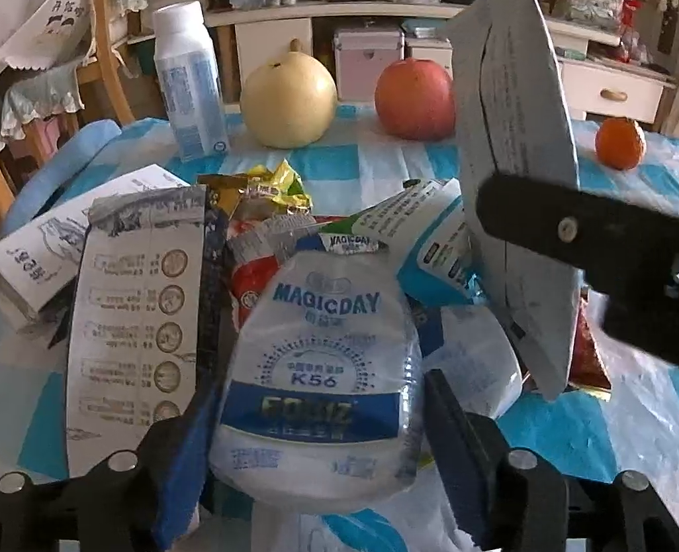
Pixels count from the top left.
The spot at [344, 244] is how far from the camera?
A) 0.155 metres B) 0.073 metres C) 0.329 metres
A
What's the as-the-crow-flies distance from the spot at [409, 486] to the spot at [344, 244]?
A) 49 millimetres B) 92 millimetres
B
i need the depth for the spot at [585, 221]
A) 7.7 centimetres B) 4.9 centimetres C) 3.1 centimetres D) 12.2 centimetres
A
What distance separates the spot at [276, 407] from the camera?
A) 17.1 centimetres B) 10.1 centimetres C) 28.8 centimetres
B
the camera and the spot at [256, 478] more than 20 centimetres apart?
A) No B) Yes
A
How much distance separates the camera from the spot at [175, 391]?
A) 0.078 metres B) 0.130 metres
B
